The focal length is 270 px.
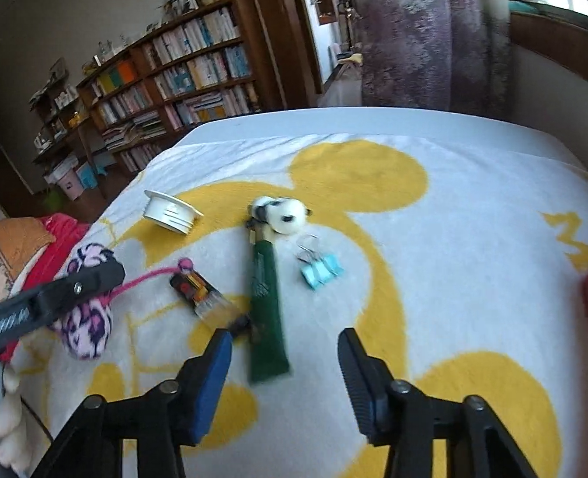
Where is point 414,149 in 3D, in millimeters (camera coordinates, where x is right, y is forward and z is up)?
(146, 293, 111)

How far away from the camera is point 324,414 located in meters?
0.12

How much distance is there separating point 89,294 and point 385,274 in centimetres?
19.1

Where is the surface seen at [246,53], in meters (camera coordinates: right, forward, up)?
(-0.241, 1.205, 1.026)

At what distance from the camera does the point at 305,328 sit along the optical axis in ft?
0.53

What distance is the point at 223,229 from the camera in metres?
0.24

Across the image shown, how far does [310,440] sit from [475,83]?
33.35 inches

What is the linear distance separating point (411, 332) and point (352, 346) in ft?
0.22

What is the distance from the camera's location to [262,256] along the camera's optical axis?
19.3 centimetres

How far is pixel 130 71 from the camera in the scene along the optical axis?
135.8 cm

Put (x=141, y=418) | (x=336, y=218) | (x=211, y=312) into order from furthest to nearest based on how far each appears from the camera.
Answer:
(x=336, y=218) → (x=211, y=312) → (x=141, y=418)

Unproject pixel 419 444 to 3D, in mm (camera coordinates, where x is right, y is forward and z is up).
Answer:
(33, 48, -51)

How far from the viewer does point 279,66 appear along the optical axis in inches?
54.29

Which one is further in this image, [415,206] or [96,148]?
[96,148]

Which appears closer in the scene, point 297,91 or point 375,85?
point 375,85

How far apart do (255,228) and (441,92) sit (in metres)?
0.62

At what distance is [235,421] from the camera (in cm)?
12.3

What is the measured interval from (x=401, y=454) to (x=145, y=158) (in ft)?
7.86

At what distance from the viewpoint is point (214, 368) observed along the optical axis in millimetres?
89

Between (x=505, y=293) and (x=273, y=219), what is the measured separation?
0.19 meters

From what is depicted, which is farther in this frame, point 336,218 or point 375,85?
point 375,85

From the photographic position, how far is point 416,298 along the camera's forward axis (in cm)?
16.0

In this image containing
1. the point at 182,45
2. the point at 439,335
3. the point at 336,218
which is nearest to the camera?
the point at 439,335
